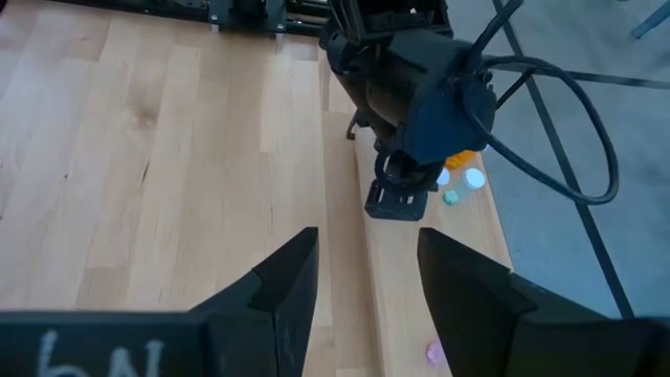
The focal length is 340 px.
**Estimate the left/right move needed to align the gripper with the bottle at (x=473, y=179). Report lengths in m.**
0.162m to the right

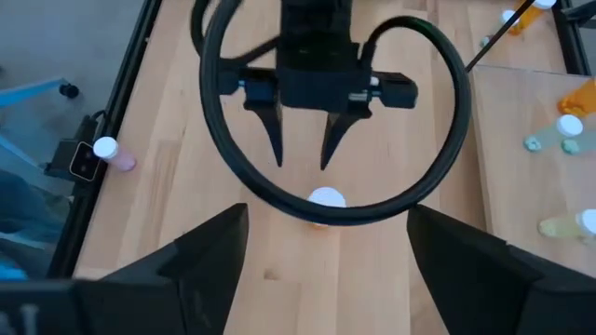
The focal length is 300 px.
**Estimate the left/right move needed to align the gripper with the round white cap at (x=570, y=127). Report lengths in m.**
0.315m to the right

